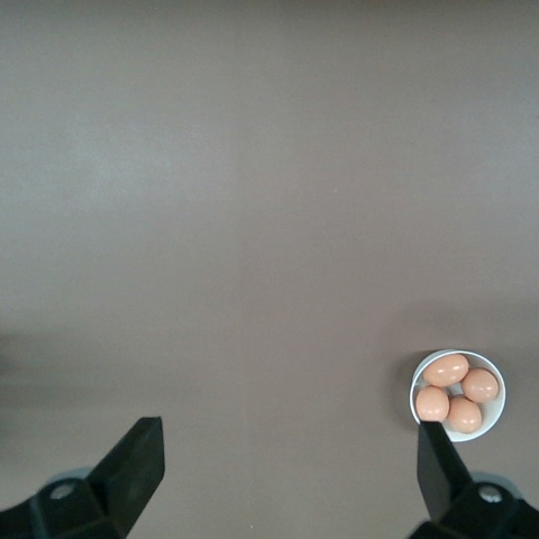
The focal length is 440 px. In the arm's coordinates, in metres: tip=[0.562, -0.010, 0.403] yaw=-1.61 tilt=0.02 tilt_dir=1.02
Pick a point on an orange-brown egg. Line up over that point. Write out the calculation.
Orange-brown egg: at (466, 416)
Going straight down, the gripper lands at: (318, 284)
Error right in the picture: about 0.182 m
Error up in the picture: about -0.160 m
Picture right, in the arm's axes = (cos(yaw), sin(yaw)) = (cos(-1.61), sin(-1.61)) = (-0.039, -0.999)
Picture up, in the arm's axes = (-sin(yaw), cos(yaw)) = (0.999, -0.039)
Move = error right * picture right + error up * picture up = 0.182 * (-0.039, -0.999) + (-0.160) * (0.999, -0.039) = (-0.167, -0.176) m
New position = tip + move = (0.562, -0.010) + (-0.167, -0.176) = (0.395, -0.186) m
Length of the move = sqrt((-0.167)^2 + (-0.176)^2) = 0.243 m
Lined up already (within 0.02 m)? 0.243 >= 0.02, so no
